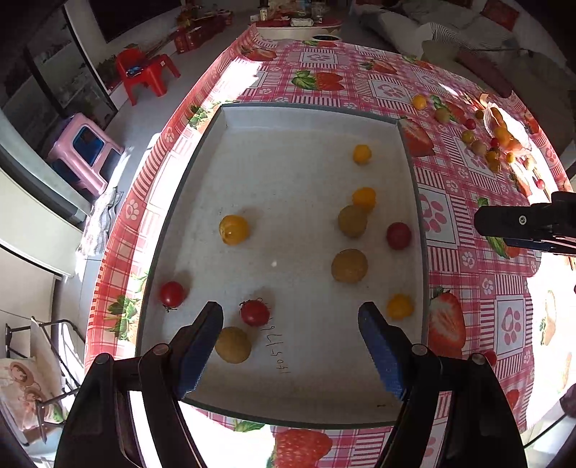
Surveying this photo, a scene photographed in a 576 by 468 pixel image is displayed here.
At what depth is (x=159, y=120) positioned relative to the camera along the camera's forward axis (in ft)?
3.677

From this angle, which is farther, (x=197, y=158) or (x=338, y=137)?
(x=338, y=137)

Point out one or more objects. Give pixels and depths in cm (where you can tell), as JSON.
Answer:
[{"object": "pink stool", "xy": [84, 154]}, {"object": "white tray", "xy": [306, 122], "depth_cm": 22.7}]

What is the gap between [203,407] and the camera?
0.112 metres

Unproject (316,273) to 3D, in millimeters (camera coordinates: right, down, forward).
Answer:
(21, 21, 175)

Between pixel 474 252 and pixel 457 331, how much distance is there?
88 millimetres

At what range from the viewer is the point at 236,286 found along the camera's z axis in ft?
0.565

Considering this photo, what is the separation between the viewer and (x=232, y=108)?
0.215 metres

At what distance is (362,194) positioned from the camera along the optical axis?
0.182 metres

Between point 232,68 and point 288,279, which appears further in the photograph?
point 232,68

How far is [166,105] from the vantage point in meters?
1.194

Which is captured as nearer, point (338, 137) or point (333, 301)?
point (333, 301)

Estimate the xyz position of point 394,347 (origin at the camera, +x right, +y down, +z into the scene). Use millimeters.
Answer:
(40, 39, 72)

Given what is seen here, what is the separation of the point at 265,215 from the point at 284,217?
1.7 centimetres

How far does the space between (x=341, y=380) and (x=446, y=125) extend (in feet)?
1.247

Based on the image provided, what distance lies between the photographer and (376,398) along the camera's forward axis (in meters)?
0.137

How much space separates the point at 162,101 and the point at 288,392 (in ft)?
6.236

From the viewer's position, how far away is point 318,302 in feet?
0.546
